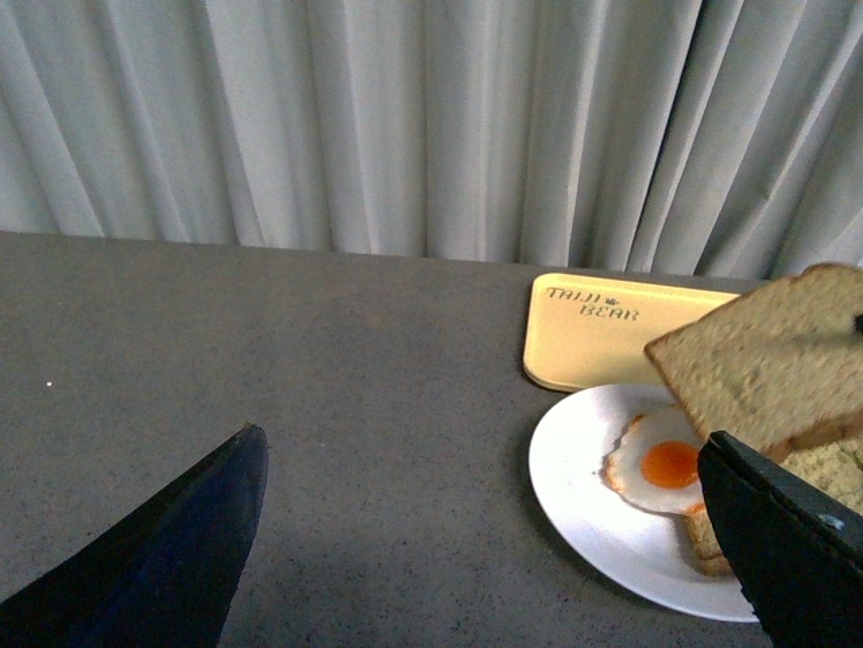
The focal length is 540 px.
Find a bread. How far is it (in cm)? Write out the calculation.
Pixel: (765, 370)
Edges: (747, 293), (806, 445)
Span in pixels = √((806 − 747)² + (445 − 293)²) = 163 px
Actual span ≈ 10.5 cm
Depth = focal length × actual span ÷ span in pixels = 540 × 10.5 ÷ 163 = 34.8 cm
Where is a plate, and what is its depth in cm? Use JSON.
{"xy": [639, 547], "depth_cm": 35.5}
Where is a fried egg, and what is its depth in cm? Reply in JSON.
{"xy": [651, 469], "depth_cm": 38.9}
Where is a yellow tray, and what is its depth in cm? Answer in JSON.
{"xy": [591, 327], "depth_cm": 58.8}
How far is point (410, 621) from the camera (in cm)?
31.2
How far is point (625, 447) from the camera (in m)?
0.415
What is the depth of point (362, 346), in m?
0.561
